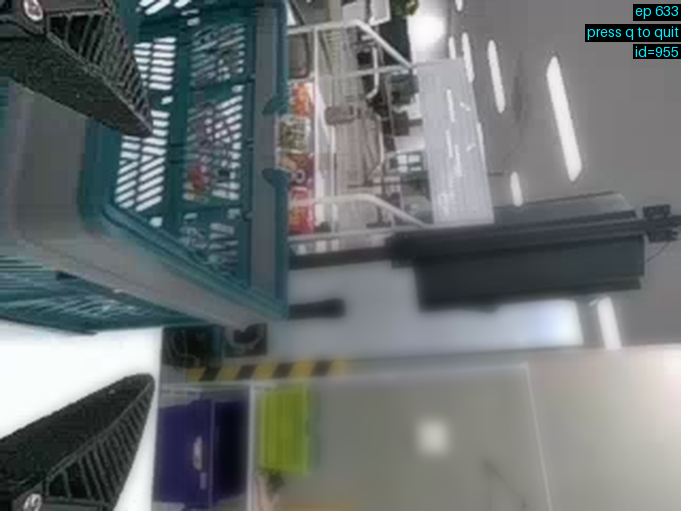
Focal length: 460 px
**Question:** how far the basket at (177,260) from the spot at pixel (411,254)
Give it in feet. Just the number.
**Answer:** 4.1

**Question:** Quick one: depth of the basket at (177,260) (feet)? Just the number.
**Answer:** 1.0

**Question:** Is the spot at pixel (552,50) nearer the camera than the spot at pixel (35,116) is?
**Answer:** nope

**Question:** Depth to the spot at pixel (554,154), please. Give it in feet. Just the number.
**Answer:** 15.9

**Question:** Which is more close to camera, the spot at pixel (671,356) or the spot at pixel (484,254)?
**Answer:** spot at pixel (484,254)

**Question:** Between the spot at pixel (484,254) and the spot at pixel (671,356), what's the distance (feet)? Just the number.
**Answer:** 3.6

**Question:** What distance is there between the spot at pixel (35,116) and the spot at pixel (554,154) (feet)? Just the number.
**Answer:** 17.3

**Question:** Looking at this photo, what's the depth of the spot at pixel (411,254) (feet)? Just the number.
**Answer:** 4.9

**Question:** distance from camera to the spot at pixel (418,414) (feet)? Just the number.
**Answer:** 6.7

